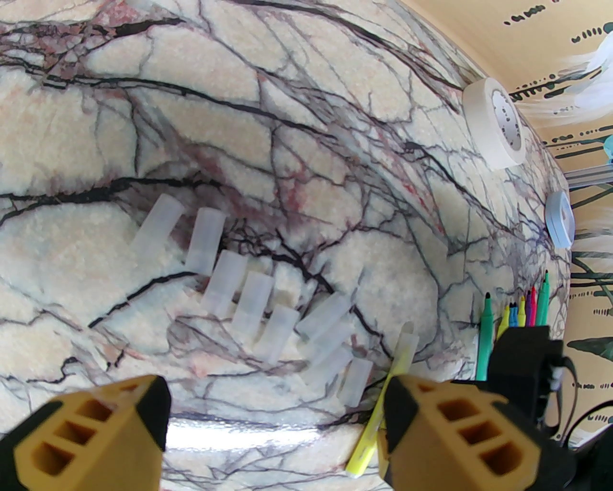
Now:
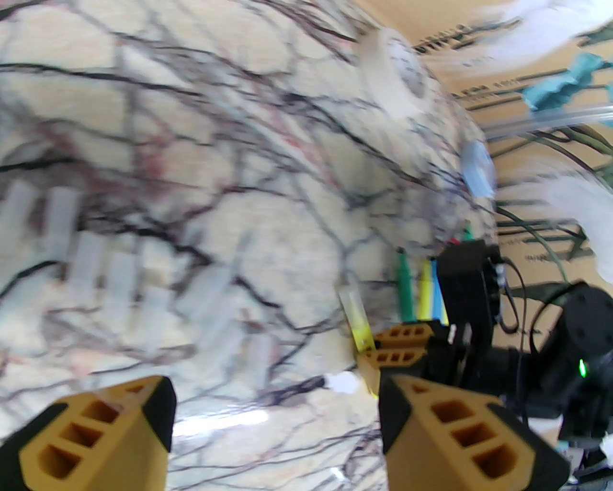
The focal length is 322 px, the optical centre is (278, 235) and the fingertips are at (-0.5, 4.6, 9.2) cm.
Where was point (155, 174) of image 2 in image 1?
[295, 207]
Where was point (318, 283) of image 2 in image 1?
[416, 318]
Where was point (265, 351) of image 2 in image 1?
[365, 374]
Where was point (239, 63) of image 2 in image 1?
[366, 109]
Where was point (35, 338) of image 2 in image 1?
[161, 338]
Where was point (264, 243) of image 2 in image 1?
[378, 279]
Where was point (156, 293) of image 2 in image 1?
[283, 313]
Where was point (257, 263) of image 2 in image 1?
[370, 295]
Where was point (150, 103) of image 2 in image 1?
[292, 141]
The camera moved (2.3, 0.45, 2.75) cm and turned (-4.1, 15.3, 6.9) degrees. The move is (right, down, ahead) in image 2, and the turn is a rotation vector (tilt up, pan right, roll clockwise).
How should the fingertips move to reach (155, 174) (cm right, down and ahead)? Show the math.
Same point in image 1: (295, 207)
Lens distortion: too large to triangulate
Estimated depth ≈ 16.9 cm
Right of the camera ≈ -6.9 cm
Down from the camera ≈ -3.4 cm
Offset = (right, down, depth) - fingertips = (-6.9, -3.4, 16.9) - (-0.5, 4.6, 9.2) = (-6.4, -8.0, 7.7) cm
Would closing now pinch that exact spot? no
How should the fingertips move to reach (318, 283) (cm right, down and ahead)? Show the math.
Same point in image 1: (416, 318)
Lens distortion: too large to triangulate
Estimated depth ≈ 24.1 cm
Right of the camera = (x - centre x) * depth / focal length = (318 - 278) * 24.1 / 322 = 3.0 cm
Down from the camera = (y - centre y) * depth / focal length = (283 - 235) * 24.1 / 322 = 3.6 cm
Offset = (right, down, depth) - fingertips = (3.0, 3.6, 24.1) - (-0.5, 4.6, 9.2) = (3.5, -1.0, 14.9) cm
Would closing now pinch that exact spot? no
